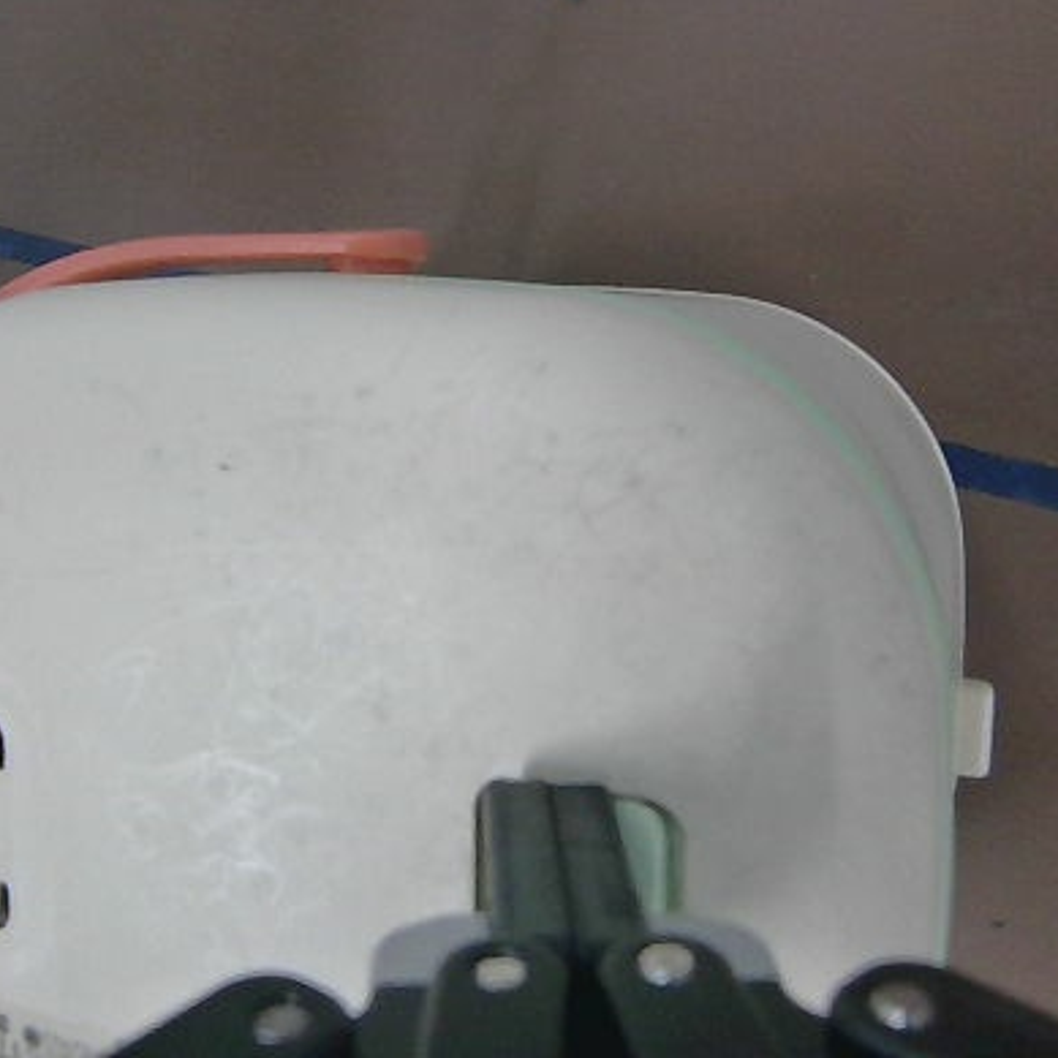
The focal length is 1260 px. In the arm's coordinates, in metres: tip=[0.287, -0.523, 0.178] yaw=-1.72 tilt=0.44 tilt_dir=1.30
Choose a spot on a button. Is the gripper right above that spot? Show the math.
Button: pixel (673, 855)
Where the gripper would land: (802, 602)
Gap right in the picture ≈ 0.014 m (measured in the arm's xy plane; from this camera angle, the point appears left of the landing spot)
Gap up in the picture ≈ 0.002 m
Picture right, in the arm's axes = (cos(yaw), sin(yaw)) = (cos(-1.72), sin(-1.72)) = (-0.149, -0.989)
Picture up, in the arm's axes = (-sin(yaw), cos(yaw)) = (0.989, -0.149)
Move = gap right × picture right + gap up × picture up = 0.014 × (-0.149, -0.989) + 0.002 × (0.989, -0.149) = (0.000, -0.014) m
New position = tip + move = (0.287, -0.523) + (0.000, -0.014) = (0.287, -0.537) m
Length of the move = √(0.000² + (-0.014)²) = 0.014 m
Lined up (within 0.02 m)? 0.014 < 0.02, so yes
